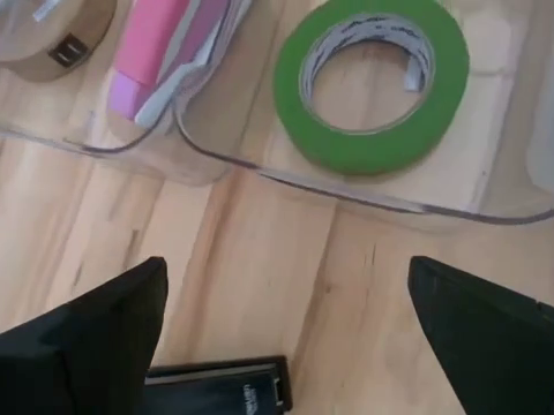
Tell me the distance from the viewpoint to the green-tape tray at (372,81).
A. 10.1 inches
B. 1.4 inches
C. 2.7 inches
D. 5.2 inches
A
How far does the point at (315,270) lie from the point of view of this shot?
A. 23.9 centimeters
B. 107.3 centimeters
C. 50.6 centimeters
A
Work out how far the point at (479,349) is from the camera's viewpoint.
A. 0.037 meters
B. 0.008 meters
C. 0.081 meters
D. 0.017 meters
C
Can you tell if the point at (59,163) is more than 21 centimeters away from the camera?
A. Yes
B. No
A
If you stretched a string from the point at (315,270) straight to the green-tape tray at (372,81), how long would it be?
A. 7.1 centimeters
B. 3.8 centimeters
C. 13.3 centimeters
C
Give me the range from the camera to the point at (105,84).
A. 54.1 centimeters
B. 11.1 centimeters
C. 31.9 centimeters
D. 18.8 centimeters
C
